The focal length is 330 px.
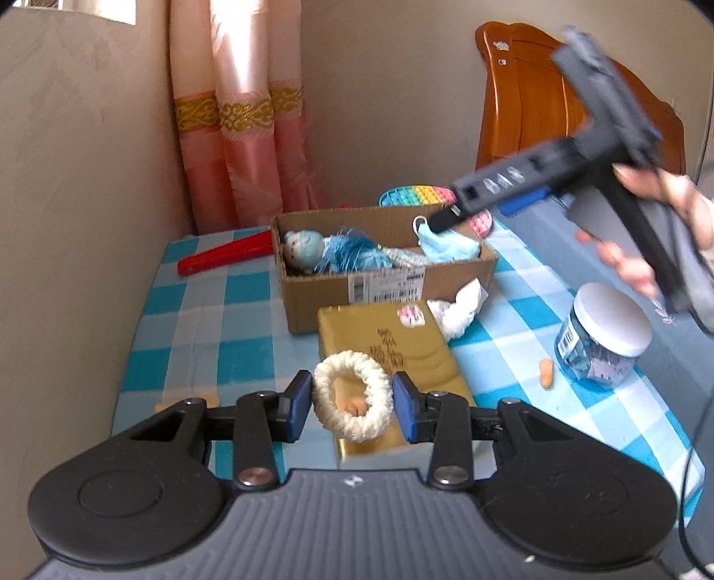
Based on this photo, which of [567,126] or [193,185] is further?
[567,126]

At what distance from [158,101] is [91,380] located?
43.2 cm

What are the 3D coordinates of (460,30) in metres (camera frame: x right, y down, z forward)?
(0.377, -0.951, 0.840)

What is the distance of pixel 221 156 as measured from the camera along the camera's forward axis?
1.733 ft

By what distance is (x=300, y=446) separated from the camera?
23.8 cm

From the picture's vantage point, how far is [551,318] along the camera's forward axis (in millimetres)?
351

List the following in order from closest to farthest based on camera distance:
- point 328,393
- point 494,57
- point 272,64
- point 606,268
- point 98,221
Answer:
point 328,393 < point 98,221 < point 272,64 < point 606,268 < point 494,57

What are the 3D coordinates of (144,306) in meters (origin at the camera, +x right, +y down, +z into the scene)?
(-0.259, 0.008, 0.355)

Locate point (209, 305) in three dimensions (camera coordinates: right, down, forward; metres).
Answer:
(-0.165, 0.006, 0.359)

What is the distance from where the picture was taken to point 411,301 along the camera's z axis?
0.911 feet

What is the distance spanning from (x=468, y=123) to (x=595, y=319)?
3.641 feet

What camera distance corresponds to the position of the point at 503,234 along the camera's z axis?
0.510m

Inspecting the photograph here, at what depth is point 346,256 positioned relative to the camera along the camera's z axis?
0.366 meters

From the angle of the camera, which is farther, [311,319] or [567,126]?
[567,126]

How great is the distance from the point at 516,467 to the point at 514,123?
1.218 metres

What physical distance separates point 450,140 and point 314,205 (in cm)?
66.6

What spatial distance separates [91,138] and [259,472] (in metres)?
0.348

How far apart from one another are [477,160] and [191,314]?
1.135 metres

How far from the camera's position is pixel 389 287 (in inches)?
12.28

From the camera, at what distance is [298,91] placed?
20.81 inches

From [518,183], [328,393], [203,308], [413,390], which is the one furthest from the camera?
[203,308]

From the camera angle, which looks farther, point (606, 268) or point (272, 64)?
point (606, 268)

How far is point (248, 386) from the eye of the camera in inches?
10.98
